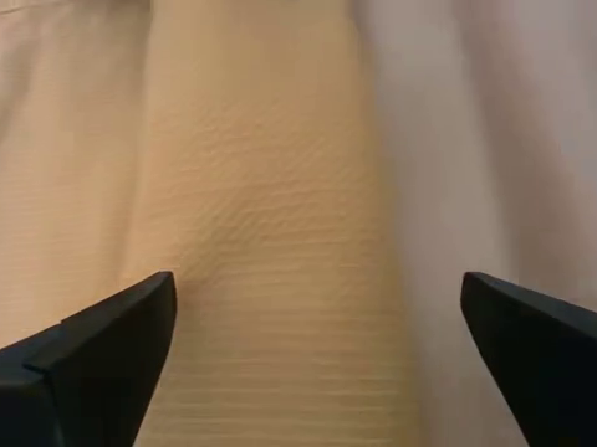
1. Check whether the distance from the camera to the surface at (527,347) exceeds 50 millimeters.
yes
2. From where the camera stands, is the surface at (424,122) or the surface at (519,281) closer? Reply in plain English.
That would be the surface at (519,281).
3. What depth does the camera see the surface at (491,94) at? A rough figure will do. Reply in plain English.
The surface at (491,94) sits about 171 millimeters away.
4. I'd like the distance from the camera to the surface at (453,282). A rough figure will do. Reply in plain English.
It's 143 millimeters away.
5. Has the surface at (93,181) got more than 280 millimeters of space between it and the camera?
no
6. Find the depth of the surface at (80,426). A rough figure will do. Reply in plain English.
Roughly 63 millimeters.
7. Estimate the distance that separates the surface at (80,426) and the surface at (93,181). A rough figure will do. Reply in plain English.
My estimate is 127 millimeters.
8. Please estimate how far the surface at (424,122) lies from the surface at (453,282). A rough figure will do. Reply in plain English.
68 millimeters or so.
